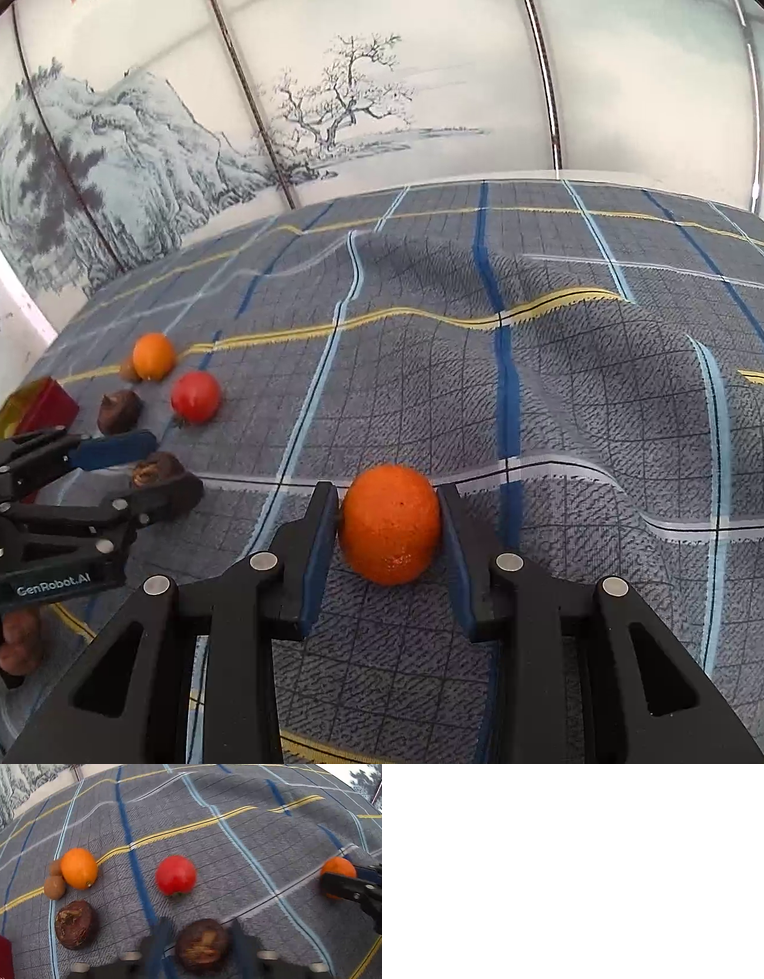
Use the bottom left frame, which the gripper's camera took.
### Measure the width of the red fruit at x=175, y=875 from the image.
3.3 cm

### Checking: how far is the grey checked cloth at x=258, y=830 from my camera right now?
19.4 cm

### what is distance of the red fruit at x=175, y=875 to the camera
13.2 cm

